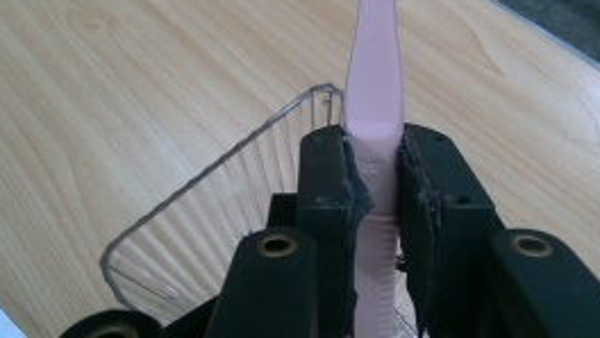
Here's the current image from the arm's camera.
Question: depth from camera for the pink toothbrush at (371, 71)
Answer: 9.5 cm.

Question: So how far away from us is pixel (510, 23) in this picture?
Answer: 31.7 cm.

Question: Is pixel (92, 275) at less than 60 cm from the camera? (Y/N)
Answer: Y.

Question: Which is nearer in depth, pixel (439, 64) or pixel (339, 227)?
Answer: Pixel (339, 227).

Question: Which one is more in the foreground, pixel (110, 71) or pixel (85, 250)?
Answer: Pixel (85, 250).

Question: How far off is pixel (12, 243) from whoever took this picture?
Answer: 26.4 cm.

Question: Estimate how far the pink toothbrush at (371, 71) lies from pixel (510, 23) in the physical scene.
Answer: 26.6 cm.

